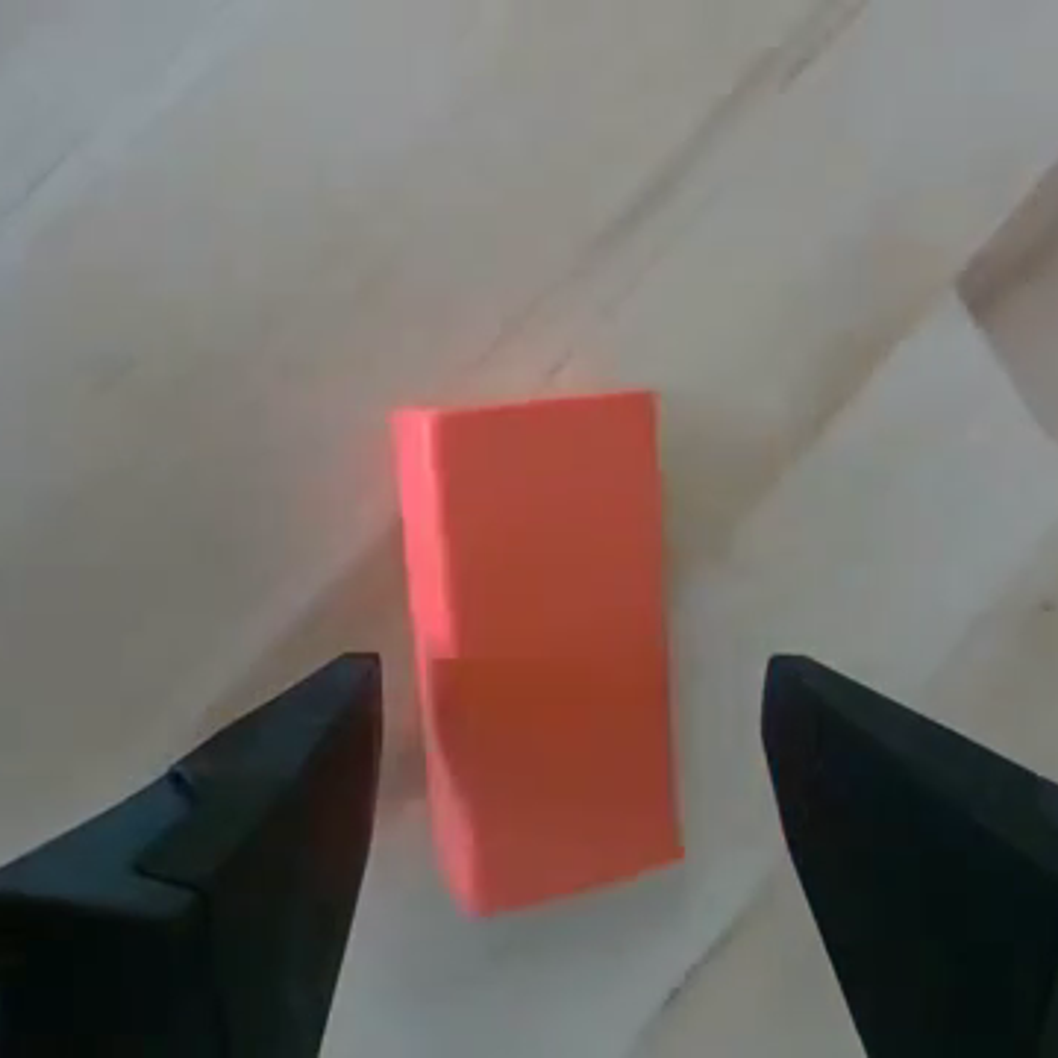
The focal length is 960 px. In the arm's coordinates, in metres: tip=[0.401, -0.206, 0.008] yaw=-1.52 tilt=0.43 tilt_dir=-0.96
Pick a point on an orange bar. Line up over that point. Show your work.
Orange bar: pixel (536, 648)
Where the gripper would land: (570, 692)
Offset right in the picture: about -0.005 m
Offset up in the picture: about 0.006 m
Picture right, in the arm's axes = (cos(yaw), sin(yaw)) = (cos(-1.52), sin(-1.52)) = (0.051, -0.999)
Picture up, in the arm's axes = (-sin(yaw), cos(yaw)) = (0.999, 0.051)
Move = offset right * picture right + offset up * picture up = -0.005 * (0.051, -0.999) + 0.006 * (0.999, 0.051) = (0.006, 0.005) m
Target = tip + move = (0.401, -0.206) + (0.006, 0.005) = (0.407, -0.201) m
Distance to move = sqrt(0.006^2 + 0.005^2) = 0.008 m
Lined up before moving (within 0.02 m)? 0.008 < 0.02, so yes
